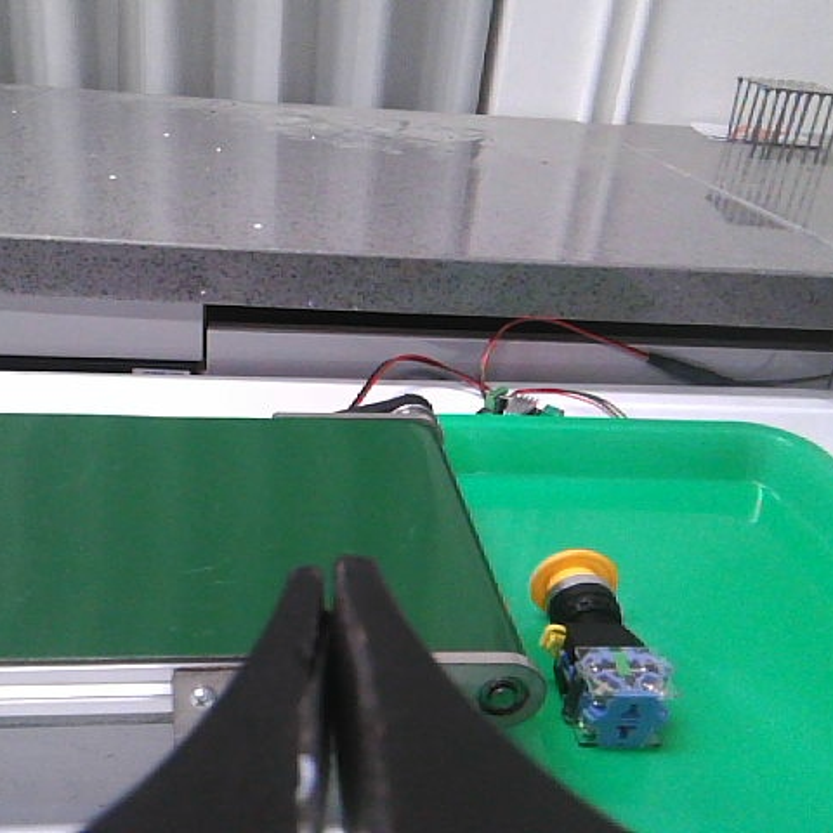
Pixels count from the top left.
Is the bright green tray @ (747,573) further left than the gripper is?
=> no
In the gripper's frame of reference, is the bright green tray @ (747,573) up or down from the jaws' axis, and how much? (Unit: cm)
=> down by 15.9
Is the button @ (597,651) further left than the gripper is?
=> no
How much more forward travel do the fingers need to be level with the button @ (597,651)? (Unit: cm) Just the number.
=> 17.3
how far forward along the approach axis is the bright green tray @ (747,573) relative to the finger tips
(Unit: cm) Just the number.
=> 26.9
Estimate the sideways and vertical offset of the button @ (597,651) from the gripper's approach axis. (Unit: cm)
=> right by 9.9, down by 13.4
